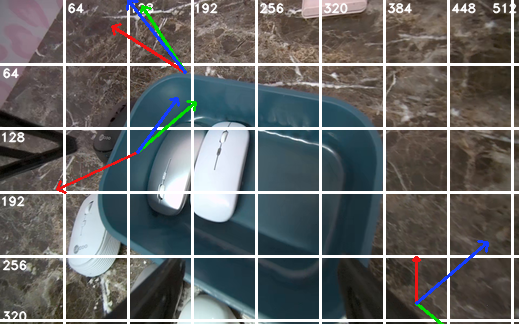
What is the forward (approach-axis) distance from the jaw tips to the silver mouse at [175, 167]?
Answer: The along-axis distance from the fingertips to the silver mouse at [175, 167] works out to 12.7 cm.
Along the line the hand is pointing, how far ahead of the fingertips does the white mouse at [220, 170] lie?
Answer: In the pointing direction, the distance still to close between the jaws and the white mouse at [220, 170] is 11.4 cm.
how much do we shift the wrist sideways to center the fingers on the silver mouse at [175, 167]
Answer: The lateral offset of the silver mouse at [175, 167] from the gripper fingertips is 10.0 cm to the left.
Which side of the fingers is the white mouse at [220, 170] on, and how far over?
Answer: Centering the tool tip on the white mouse at [220, 170] calls for a sideways translation of 4.2 cm to the left.
